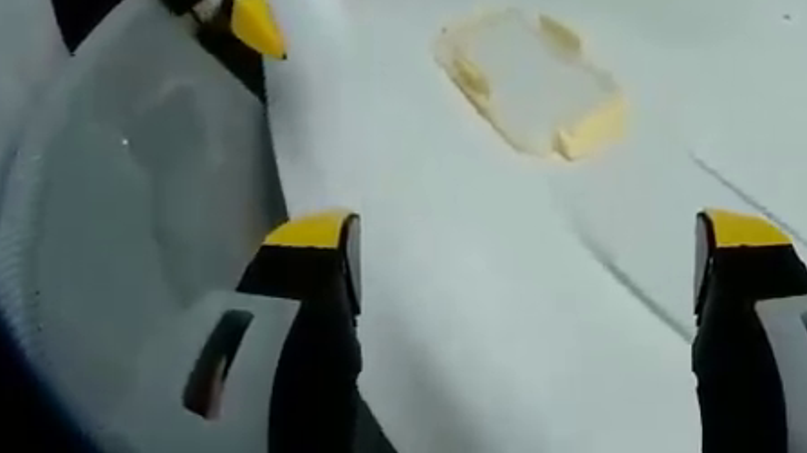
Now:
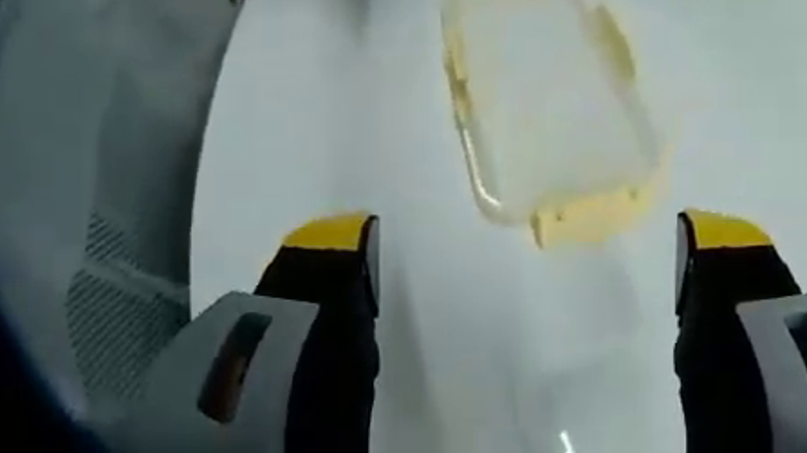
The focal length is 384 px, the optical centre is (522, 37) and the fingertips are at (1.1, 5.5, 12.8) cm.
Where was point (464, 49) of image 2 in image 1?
[471, 62]
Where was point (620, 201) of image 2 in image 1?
[604, 118]
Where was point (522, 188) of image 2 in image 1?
[538, 129]
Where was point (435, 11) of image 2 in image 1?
[428, 53]
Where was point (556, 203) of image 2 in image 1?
[566, 127]
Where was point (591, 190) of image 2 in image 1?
[583, 116]
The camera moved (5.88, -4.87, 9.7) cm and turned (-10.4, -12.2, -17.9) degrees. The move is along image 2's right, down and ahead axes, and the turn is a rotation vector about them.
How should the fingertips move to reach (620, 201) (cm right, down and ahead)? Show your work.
In image 1: (604, 118)
Lens distortion: too large to triangulate
Depth ≈ 18.8 cm
Right of the camera ≈ 5.3 cm
Down from the camera ≈ 8.8 cm
Offset = (right, down, depth) - fingertips = (5.3, 8.8, 18.8) - (1.1, 5.5, 12.8) = (4.2, 3.3, 6.0) cm
Between the fingers? no
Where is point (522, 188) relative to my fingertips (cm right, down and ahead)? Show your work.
In image 1: (538, 129)
Lens distortion: small
With the camera's turn undone = (538, 129) rotated by (10.4, 12.2, 17.9) degrees = (601, 73)
Parallax in y = 73 - 188 = -115 px
Pixels from centre = 73 - 37 = 36 px
Depth = (focal length · move down - pixels from centre · move ahead) / parallax = (384 · (-4.87) - 36 · 9.7) / (-115) = (-1870.08 - 349.2) / (-115) = -2219.28 / (-115) = 19.3 cm
Right of the camera ≈ 0.0 cm
Down from the camera ≈ 8.1 cm
Offset = (right, down, depth) - fingertips = (0.0, 8.1, 19.3) - (1.1, 5.5, 12.8) = (-1.1, 2.6, 6.5) cm
Between the fingers? no
